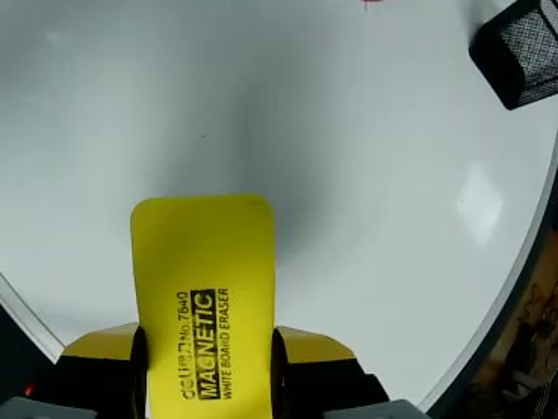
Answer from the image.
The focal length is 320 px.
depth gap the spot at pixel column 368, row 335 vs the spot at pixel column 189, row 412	4.3 inches
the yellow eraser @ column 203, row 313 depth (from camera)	3.8 inches
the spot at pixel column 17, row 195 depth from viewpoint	6.0 inches
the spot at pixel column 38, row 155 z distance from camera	6.1 inches
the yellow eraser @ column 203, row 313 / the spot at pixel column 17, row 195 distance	6.1 inches
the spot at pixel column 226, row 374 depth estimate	3.8 inches
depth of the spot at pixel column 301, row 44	7.7 inches
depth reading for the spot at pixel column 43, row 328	6.1 inches
